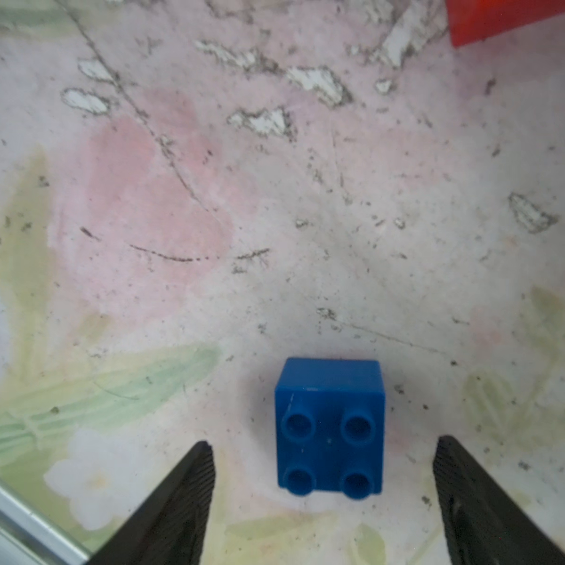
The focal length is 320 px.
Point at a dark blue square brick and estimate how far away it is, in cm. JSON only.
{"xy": [330, 393], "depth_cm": 8.9}
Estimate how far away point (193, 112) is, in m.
0.10
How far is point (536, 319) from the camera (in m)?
0.10
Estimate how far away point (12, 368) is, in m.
0.12
